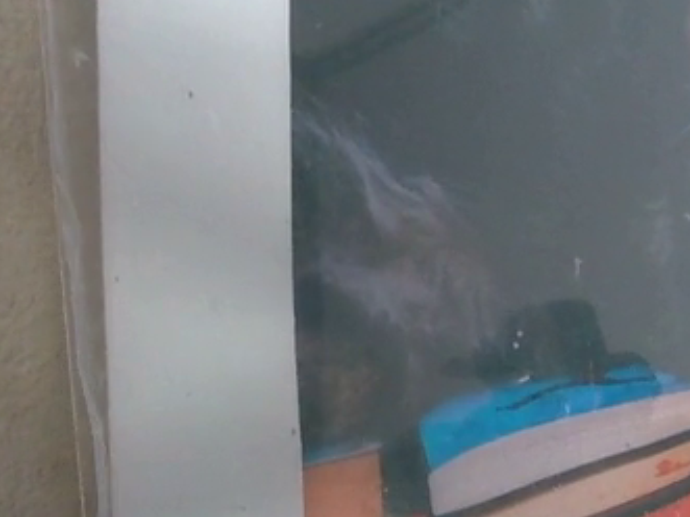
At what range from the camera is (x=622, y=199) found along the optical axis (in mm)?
157

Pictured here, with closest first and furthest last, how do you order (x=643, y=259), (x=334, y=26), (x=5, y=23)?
(x=5, y=23), (x=334, y=26), (x=643, y=259)

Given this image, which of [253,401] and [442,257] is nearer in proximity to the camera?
[253,401]

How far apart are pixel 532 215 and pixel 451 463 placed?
0.150 feet

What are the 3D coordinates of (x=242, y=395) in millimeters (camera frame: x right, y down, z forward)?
(-13, 18, 107)

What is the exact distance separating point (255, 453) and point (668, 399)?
0.10 metres

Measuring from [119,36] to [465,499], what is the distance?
8.3 cm

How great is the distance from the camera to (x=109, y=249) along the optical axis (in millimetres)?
101

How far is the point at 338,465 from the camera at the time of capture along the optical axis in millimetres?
115

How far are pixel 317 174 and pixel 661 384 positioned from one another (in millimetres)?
89

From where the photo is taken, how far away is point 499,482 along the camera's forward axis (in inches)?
5.19

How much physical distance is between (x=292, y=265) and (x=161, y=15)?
0.04 m

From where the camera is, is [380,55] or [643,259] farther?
[643,259]

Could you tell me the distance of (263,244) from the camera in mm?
111

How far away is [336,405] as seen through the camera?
11.5 centimetres

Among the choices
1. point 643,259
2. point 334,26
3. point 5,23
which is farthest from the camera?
point 643,259

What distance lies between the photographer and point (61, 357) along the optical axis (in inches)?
3.82

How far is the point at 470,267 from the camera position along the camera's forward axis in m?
0.13

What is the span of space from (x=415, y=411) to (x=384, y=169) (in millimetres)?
37

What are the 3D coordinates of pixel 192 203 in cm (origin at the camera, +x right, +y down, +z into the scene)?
(-1.9, -0.7, 10.6)

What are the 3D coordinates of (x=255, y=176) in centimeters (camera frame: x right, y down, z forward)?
(-1.2, -1.1, 11.1)

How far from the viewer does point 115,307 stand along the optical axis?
3.95 inches

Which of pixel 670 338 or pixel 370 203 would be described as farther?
pixel 670 338
